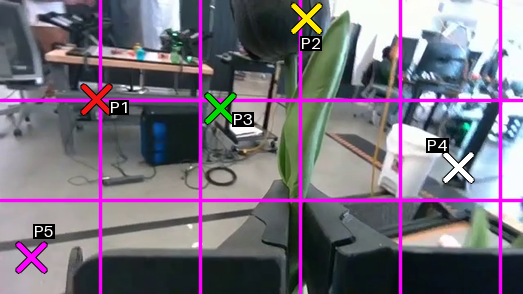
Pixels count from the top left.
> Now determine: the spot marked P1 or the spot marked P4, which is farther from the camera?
The spot marked P4
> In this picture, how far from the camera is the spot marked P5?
1.33 metres
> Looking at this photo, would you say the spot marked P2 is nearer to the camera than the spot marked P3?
Yes
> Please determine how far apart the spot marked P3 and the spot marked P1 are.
1.30 metres
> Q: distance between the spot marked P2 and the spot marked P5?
1.83 metres
